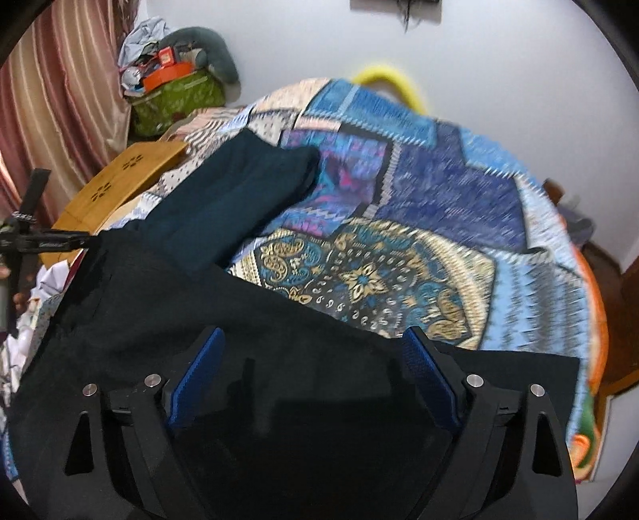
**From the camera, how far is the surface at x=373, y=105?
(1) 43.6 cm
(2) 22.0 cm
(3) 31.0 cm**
(1)

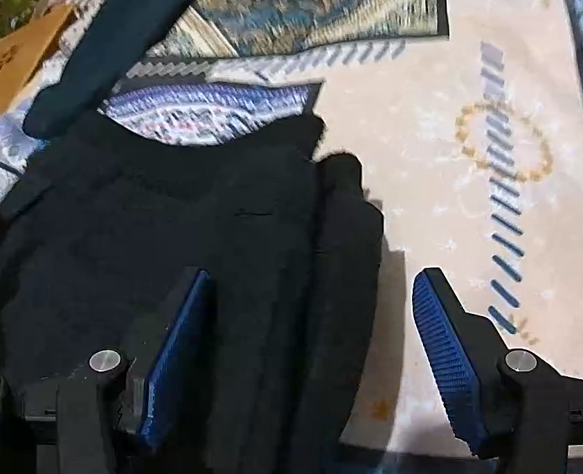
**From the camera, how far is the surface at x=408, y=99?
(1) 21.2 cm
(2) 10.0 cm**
(1)

